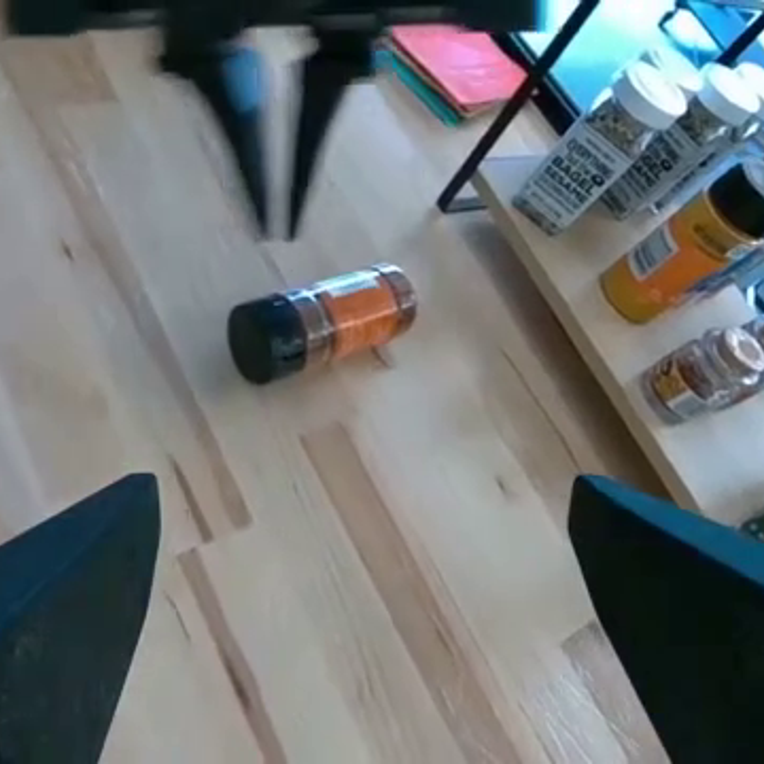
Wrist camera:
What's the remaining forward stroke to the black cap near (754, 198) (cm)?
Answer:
approx. 30.0 cm
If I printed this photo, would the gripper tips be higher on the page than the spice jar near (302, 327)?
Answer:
no
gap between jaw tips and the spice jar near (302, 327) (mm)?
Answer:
approx. 243 mm
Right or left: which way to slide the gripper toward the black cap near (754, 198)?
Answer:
right
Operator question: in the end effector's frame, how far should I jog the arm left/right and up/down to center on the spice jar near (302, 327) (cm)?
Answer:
left by 1.1 cm, then down by 4.0 cm
